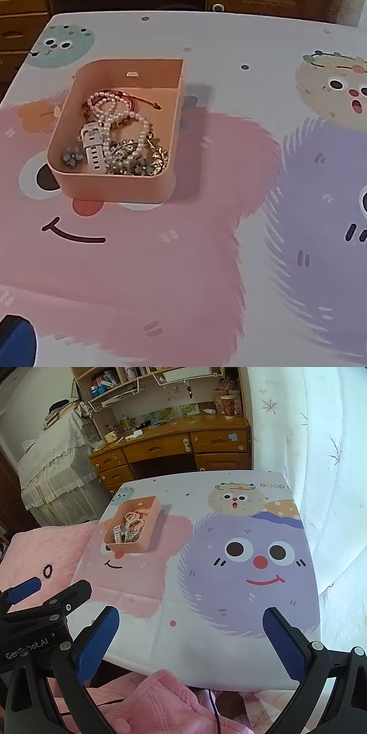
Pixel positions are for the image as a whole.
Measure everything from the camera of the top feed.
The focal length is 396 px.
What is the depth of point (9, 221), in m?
0.392
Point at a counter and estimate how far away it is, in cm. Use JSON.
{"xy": [188, 308], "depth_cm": 34.7}
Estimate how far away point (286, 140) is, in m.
0.456
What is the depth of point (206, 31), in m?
0.582
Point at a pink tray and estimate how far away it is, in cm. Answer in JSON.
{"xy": [121, 182], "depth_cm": 37.7}
